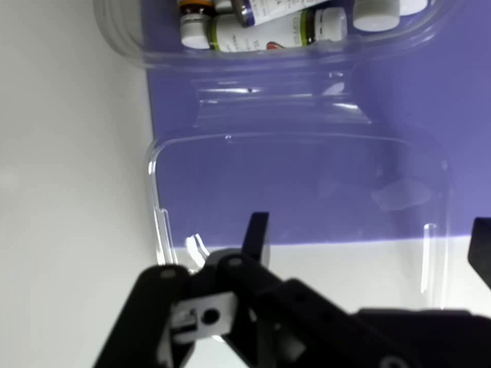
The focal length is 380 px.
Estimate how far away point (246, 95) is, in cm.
24.2
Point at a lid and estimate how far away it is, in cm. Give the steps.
Position in the image: (367, 22)
Endpoints: (353, 15), (399, 15)
Span in the image = 399 - 353 = 46 px
Actual span ~ 2.2 cm
Depth = focal length * actual span / span in the image = 380 * 2.2 / 46 = 18.2 cm
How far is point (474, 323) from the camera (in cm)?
9.3
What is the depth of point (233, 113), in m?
0.25
